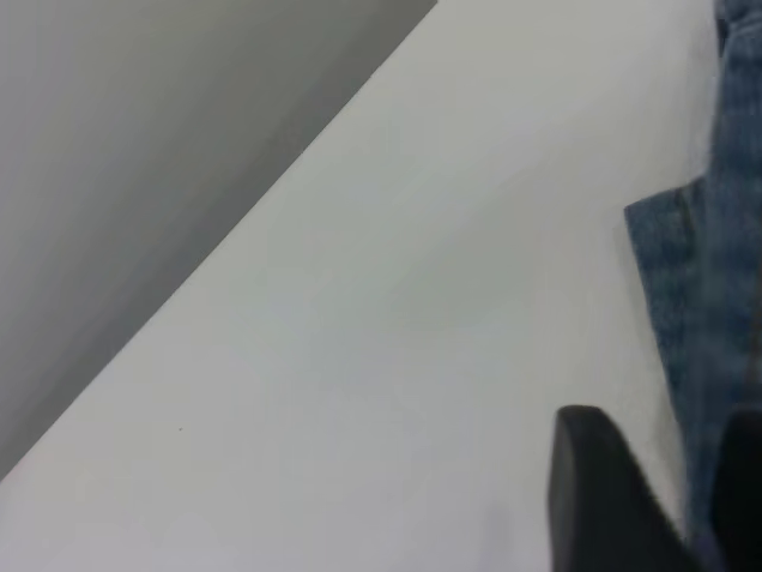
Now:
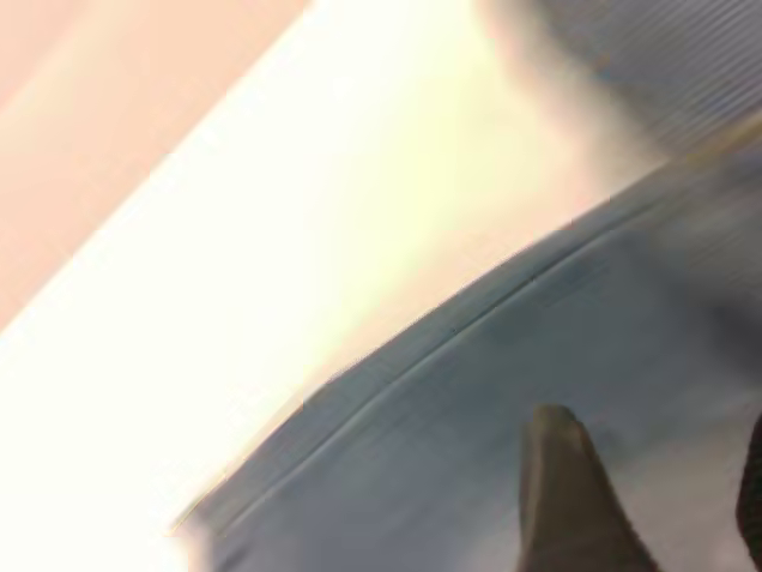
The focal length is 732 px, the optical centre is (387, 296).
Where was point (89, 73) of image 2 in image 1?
out of view
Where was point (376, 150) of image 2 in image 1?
out of view
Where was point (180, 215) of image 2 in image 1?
out of view
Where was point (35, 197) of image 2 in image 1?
out of view
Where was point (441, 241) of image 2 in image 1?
out of view
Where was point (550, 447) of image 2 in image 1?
on the gripper
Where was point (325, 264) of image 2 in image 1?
out of view
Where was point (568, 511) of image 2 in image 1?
on the gripper
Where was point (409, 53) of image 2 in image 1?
out of view
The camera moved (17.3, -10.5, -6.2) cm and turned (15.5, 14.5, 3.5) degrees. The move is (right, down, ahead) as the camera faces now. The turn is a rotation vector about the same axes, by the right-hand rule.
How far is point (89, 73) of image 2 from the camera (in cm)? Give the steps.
In image 1: out of view, so can't triangulate
Depth ~ 35.6 cm
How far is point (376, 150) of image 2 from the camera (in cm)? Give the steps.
In image 1: out of view, so can't triangulate
Depth ~ 29.1 cm
